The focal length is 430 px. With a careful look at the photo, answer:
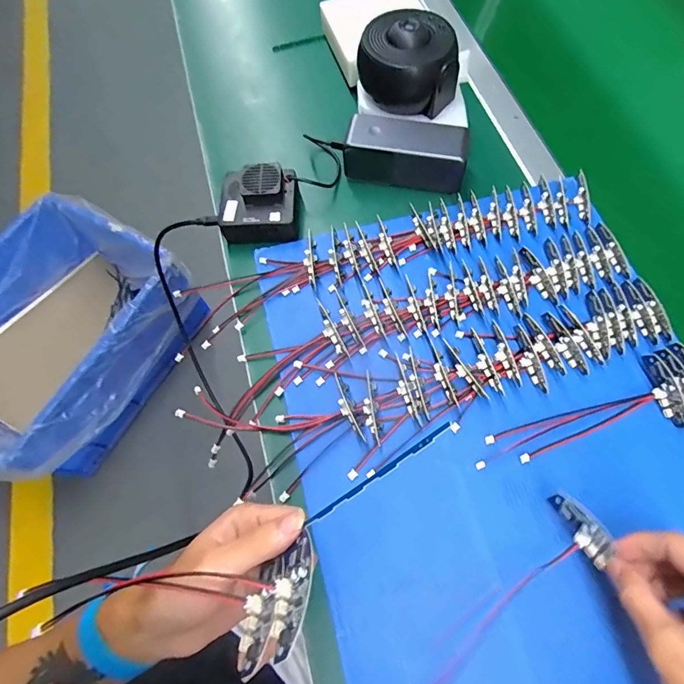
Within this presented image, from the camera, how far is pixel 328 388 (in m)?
0.39

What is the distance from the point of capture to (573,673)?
11.86 inches

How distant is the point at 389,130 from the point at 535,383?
29.9 cm

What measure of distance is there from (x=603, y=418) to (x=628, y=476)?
1.92 inches

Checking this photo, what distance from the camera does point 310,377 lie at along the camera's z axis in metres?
0.39

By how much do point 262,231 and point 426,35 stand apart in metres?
0.27

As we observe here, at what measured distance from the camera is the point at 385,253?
1.416 feet

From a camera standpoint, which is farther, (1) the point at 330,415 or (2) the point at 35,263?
(2) the point at 35,263

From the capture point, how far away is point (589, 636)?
0.30m

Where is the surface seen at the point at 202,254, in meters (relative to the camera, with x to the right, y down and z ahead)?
(-0.333, -0.214, 1.044)

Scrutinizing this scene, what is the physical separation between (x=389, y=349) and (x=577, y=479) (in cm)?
19.0

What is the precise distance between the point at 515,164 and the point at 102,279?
1.31 meters

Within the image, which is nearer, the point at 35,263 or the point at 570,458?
the point at 570,458

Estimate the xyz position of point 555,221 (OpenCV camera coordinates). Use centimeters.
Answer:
(22.3, -12.6, 42.6)

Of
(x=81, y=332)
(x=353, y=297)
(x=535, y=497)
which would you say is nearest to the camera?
(x=535, y=497)

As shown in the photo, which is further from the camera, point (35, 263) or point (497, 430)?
point (35, 263)

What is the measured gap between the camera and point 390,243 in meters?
0.43

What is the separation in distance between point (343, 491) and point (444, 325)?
0.565 ft

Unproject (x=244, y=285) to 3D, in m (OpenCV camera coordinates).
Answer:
(-0.097, -0.059, 0.436)

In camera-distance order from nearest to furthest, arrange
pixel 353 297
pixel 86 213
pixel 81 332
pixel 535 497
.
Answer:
1. pixel 535 497
2. pixel 353 297
3. pixel 86 213
4. pixel 81 332

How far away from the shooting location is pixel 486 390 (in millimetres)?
373

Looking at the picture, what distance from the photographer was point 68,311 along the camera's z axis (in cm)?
141.6

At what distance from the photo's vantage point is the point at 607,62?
0.85 meters
